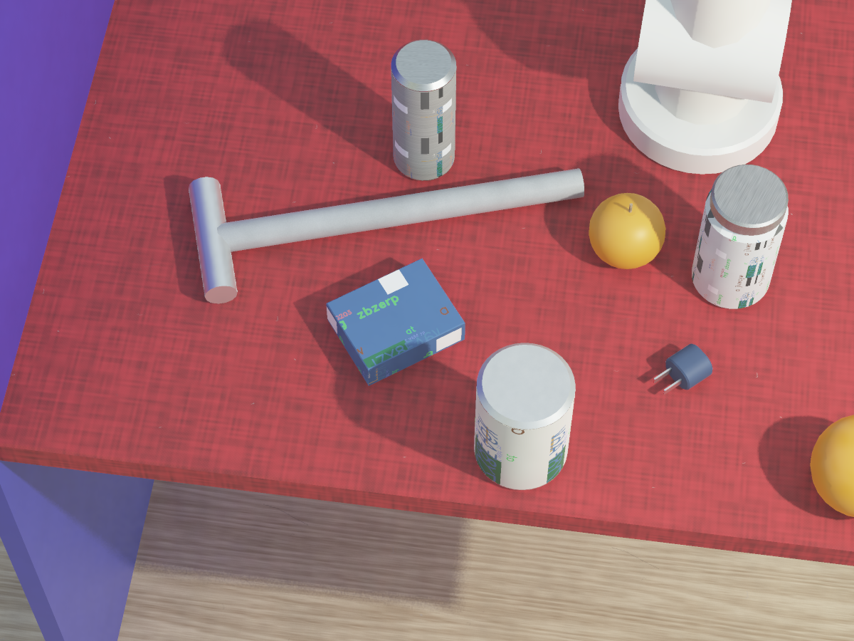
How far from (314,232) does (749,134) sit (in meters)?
0.379

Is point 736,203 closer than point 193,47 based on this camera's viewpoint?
Yes

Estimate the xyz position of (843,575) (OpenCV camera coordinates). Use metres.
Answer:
(0.458, 0.280, 2.227)

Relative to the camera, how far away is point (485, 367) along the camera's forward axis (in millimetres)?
1522

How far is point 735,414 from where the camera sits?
1.625m

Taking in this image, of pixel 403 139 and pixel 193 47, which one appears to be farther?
pixel 193 47

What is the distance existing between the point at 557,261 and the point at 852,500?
0.328m

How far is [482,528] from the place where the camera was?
225.6 centimetres

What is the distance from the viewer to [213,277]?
1.662m

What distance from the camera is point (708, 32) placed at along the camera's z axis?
5.316 feet

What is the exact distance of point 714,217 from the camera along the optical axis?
62.71 inches

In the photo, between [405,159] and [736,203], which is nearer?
[736,203]

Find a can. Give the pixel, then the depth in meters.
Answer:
[523, 415], 1.501 meters

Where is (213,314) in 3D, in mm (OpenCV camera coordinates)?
(-177, -5, 1674)

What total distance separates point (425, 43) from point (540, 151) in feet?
0.548

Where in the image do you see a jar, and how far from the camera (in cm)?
[740, 236], 158.4 cm

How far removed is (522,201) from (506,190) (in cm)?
1.7

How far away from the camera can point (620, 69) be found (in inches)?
71.03

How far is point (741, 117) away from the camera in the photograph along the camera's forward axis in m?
1.734
